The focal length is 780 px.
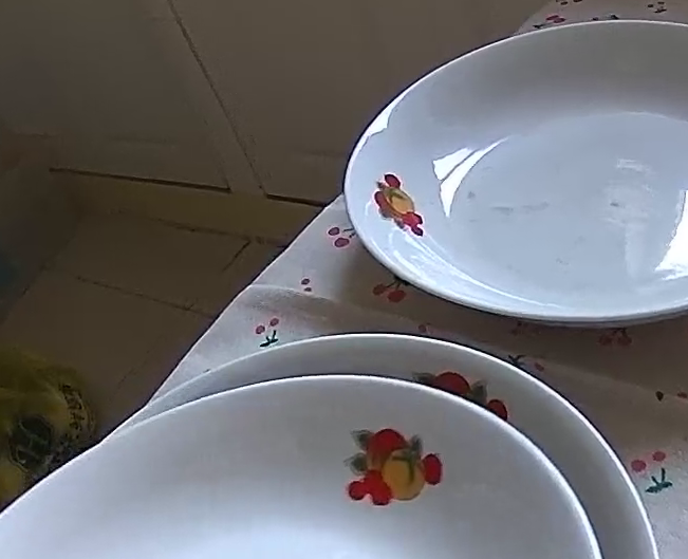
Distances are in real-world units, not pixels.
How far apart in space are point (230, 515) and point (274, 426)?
0.025 m

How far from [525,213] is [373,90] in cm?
67.6

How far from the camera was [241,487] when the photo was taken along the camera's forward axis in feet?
0.611

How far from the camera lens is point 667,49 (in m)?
0.308

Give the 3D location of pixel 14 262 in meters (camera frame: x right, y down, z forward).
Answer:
(-0.673, -0.060, 1.523)

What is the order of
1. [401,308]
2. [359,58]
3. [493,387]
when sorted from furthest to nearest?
[359,58], [401,308], [493,387]

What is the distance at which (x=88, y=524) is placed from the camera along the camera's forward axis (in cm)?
18.5

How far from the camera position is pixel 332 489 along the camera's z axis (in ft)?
0.588

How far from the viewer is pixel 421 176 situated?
311mm

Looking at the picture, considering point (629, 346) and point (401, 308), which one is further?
point (401, 308)

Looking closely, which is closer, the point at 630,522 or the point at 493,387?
the point at 630,522

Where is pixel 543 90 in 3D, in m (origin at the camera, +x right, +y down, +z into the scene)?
(0.085, -0.086, 0.332)

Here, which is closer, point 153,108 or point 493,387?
point 493,387

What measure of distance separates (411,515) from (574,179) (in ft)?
0.595

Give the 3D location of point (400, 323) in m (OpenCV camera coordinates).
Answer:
(0.019, 0.015, 0.274)

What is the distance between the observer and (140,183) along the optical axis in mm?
1437

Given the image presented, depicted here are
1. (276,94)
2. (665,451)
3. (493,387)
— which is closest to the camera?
(493,387)

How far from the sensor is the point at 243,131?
1153mm

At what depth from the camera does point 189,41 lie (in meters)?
1.059

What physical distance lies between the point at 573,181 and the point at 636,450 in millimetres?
128

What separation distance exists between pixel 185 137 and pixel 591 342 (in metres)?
1.097

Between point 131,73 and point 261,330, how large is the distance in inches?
39.89

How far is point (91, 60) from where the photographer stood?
1.235m
